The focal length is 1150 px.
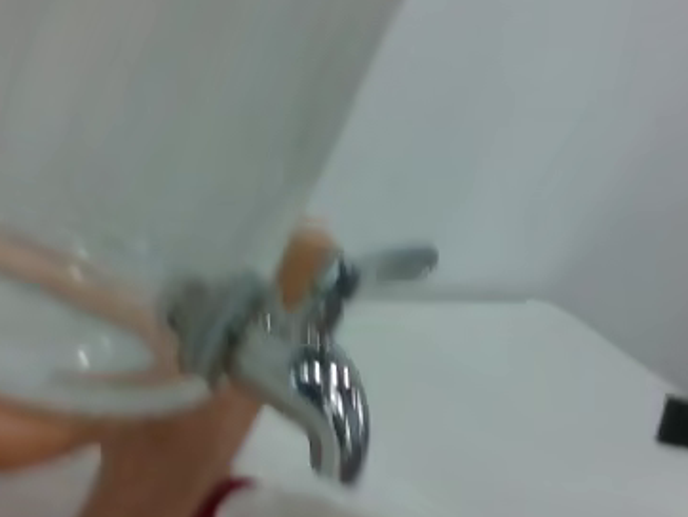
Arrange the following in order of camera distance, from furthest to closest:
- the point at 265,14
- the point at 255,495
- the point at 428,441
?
the point at 428,441, the point at 255,495, the point at 265,14

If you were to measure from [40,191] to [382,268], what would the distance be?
0.291 feet

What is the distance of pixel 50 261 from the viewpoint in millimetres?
309

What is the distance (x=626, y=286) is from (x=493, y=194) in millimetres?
290

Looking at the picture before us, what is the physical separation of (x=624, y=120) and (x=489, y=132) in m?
0.161

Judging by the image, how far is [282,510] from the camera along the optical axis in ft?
1.078

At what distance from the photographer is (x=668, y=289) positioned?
1120 mm

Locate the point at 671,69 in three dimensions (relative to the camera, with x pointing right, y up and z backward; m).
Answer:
(0.239, 0.138, -0.882)

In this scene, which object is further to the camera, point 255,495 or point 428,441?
point 428,441

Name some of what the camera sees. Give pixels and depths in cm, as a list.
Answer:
- faucet (314, 356): 29.0 cm

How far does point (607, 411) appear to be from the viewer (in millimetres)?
792

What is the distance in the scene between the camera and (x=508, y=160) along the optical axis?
799 mm

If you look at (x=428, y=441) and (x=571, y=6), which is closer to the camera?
(x=428, y=441)

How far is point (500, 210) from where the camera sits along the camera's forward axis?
0.829 metres

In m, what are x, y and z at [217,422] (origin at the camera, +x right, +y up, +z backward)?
(-0.042, -0.055, -0.384)

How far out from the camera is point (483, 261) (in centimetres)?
85.5

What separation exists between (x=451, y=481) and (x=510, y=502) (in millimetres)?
36

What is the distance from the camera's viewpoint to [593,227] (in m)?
0.942
